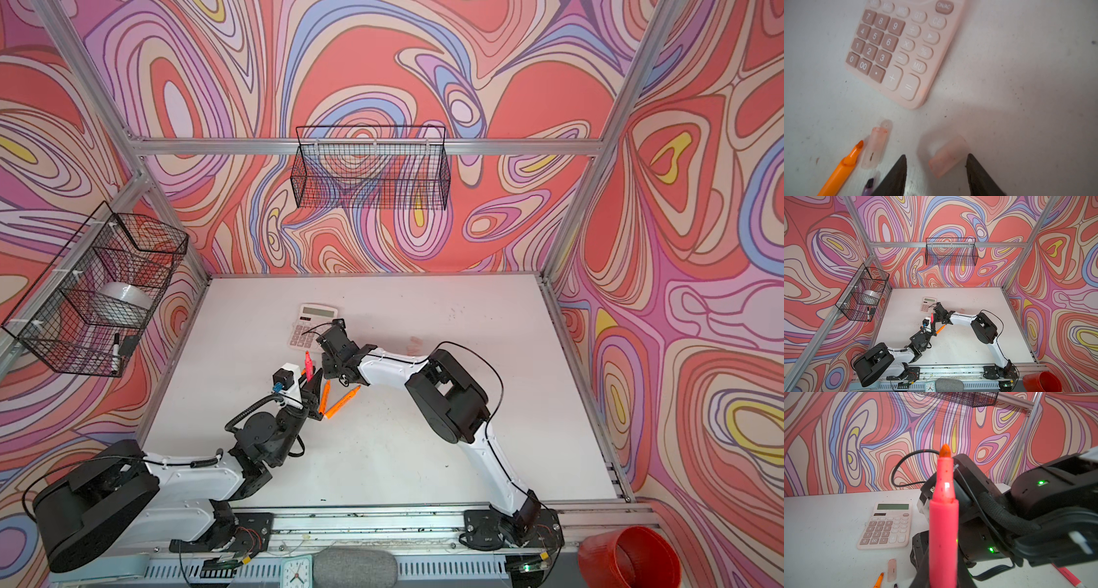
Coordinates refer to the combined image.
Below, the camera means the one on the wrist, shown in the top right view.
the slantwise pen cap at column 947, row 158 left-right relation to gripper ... right
